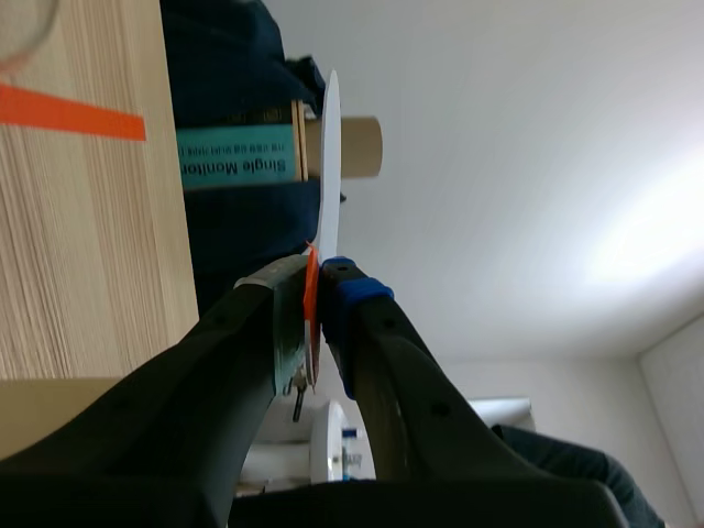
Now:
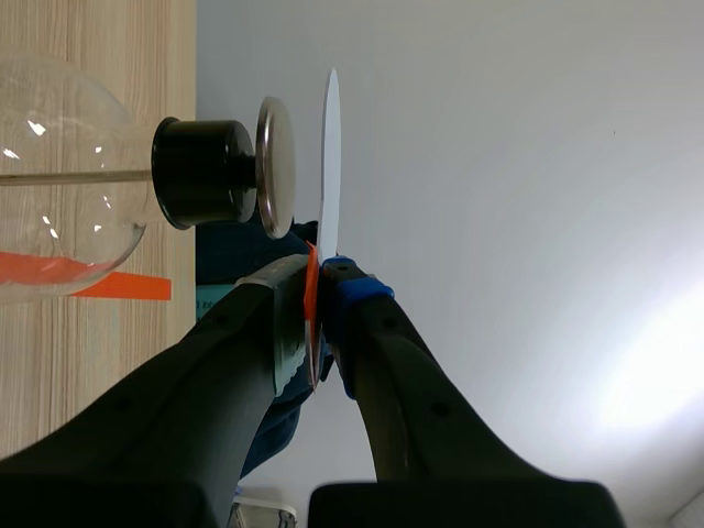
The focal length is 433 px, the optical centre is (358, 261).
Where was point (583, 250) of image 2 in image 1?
[606, 96]
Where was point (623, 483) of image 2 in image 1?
[600, 330]
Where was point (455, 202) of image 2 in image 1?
[469, 38]
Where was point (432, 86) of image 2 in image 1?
out of view
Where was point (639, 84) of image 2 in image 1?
out of view
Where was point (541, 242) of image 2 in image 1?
[561, 87]
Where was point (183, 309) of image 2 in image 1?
[162, 153]
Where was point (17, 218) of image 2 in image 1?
out of view
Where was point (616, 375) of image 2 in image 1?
[616, 232]
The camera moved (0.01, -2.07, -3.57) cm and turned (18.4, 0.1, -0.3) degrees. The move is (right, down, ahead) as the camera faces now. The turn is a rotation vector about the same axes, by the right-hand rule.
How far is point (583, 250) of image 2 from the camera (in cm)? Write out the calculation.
Same point in image 1: (606, 96)
Lens distortion: small
With the camera's turn undone = (606, 96) rotated by (-18.4, -0.1, 0.3) degrees = (590, 244)
Disparity in x = 590 - 583 = 7 px, too small to triangulate
Depth ~ 110.6 cm
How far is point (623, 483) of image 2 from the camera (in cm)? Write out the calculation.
Same point in image 1: (600, 330)
Lens distortion: small
With the camera's turn undone = (600, 330) rotated by (-18.4, -0.1, 0.3) degrees = (626, 487)
Disparity in y = 487 - 483 = 4 px, too small to triangulate
Depth ~ 194.0 cm
